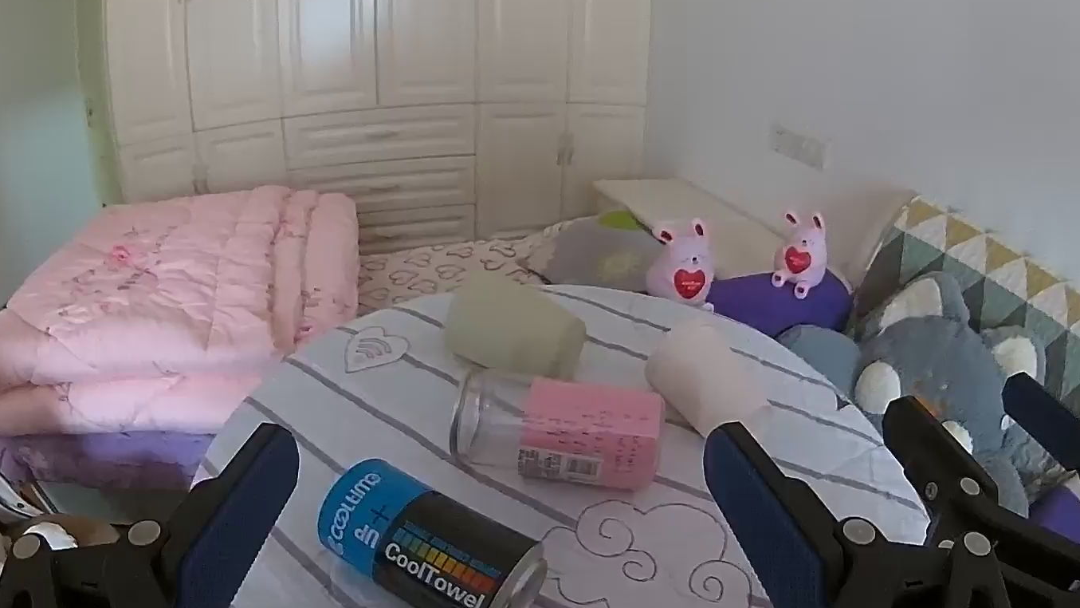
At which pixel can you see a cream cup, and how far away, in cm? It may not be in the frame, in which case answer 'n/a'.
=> [704, 383], 33.5 cm
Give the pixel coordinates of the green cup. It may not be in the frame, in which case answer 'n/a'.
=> [515, 333]
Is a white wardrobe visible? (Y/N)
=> Y
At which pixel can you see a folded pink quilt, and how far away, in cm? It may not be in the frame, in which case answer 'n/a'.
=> [166, 319], 75.5 cm
